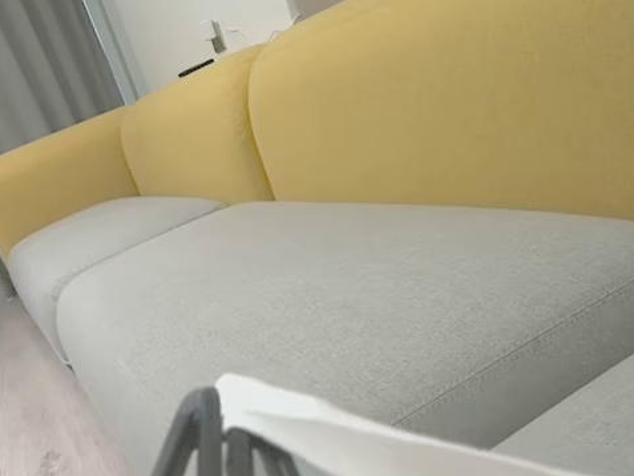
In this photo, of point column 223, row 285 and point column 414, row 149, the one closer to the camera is point column 223, row 285.
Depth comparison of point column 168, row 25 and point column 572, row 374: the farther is point column 168, row 25.
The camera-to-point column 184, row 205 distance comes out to one thousand eight hundred one millimetres.
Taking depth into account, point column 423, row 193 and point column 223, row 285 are three hundred ninety-nine millimetres apart.
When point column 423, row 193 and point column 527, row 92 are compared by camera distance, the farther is point column 423, row 193.
